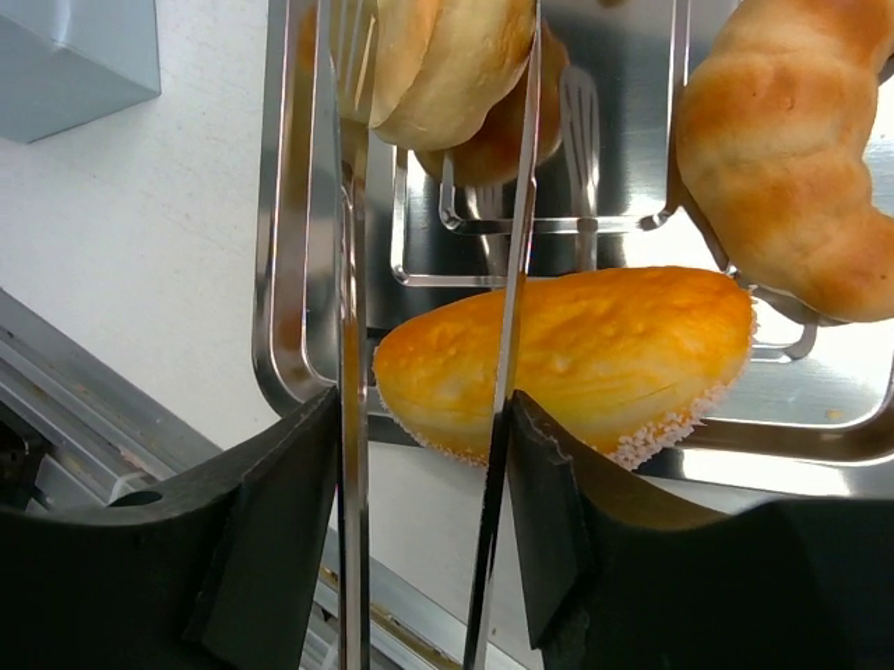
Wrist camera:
(1) Would a robot that believes the croissant is further left than the orange pastry in this view be mistaken?
a: yes
b: no
Solution: a
(2) To check whether a tray fits between them, you run a ruler from the orange pastry toward the bun. Which way in the picture does it point, right or left?
a: left
b: right
Solution: a
(3) Suppose the robot is aiming for the bun but is positioned above the croissant by mistake. To fix this, should it move right or left?
a: left
b: right
Solution: a
